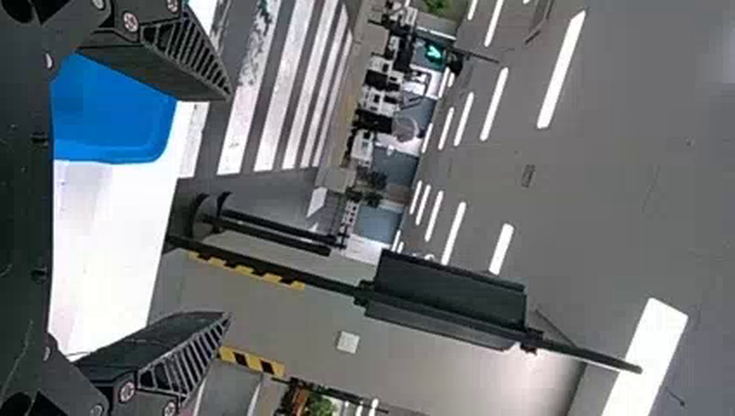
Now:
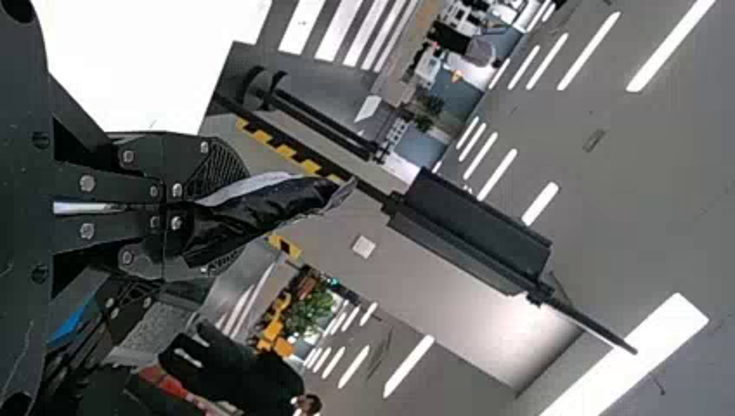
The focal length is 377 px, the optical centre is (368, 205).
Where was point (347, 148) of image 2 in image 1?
[304, 248]
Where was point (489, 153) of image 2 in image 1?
[441, 211]
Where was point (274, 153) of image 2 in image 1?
[233, 273]
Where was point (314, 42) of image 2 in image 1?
[250, 157]
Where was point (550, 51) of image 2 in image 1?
[463, 109]
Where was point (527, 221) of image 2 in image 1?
[495, 268]
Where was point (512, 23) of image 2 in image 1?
[424, 94]
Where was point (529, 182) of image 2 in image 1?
[486, 230]
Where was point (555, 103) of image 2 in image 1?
[483, 152]
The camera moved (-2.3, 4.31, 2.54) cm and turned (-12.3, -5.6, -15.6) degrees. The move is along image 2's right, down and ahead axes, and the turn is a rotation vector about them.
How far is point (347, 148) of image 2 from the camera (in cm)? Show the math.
In image 1: (304, 248)
Lens distortion: small
Corrected for the turn = (304, 248) rotated by (12.3, 5.6, 15.6) degrees = (343, 154)
Disparity in y = 154 - 148 = 6 px, too small to triangulate
Depth by eye ≈ 235.8 cm
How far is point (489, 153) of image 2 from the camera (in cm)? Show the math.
In image 1: (441, 211)
Lens distortion: small
Corrected for the turn = (441, 211) rotated by (12.3, 5.6, 15.6) degrees = (488, 155)
Disparity in y = 155 - 153 = 2 px, too small to triangulate
Depth by eye ≈ 754.0 cm
